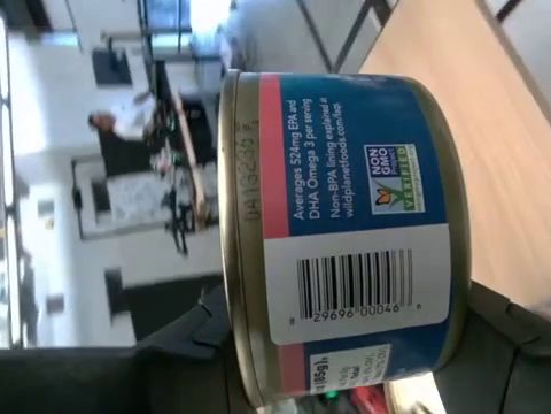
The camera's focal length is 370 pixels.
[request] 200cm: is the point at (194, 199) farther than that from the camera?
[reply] Yes
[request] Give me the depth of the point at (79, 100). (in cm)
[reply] 369.3cm
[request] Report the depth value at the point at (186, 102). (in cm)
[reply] 361.7cm
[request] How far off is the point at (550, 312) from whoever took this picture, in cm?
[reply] 22.3cm
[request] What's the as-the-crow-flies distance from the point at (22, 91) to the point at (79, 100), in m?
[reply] 0.496m
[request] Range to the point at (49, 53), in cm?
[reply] 373.2cm
